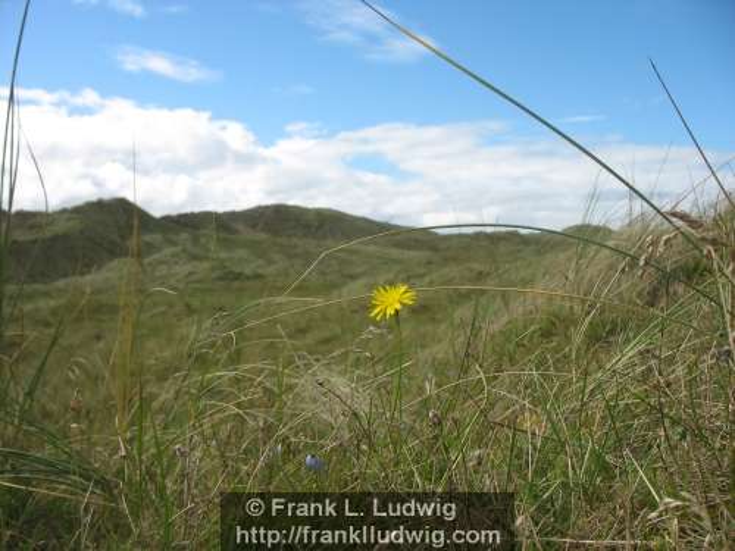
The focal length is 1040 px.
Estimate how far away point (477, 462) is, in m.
0.631
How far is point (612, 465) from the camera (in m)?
0.630
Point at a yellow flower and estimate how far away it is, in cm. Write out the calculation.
Position in the image: (390, 300)
Edge pixels: (371, 310), (412, 290)
Span in the image = √((412 − 371)² + (310 − 290)²) = 46 px
Actual span ≈ 2.9 cm
Depth = focal length × actual span / span in the image = 1040 × 2.9 / 46 = 65.6 cm
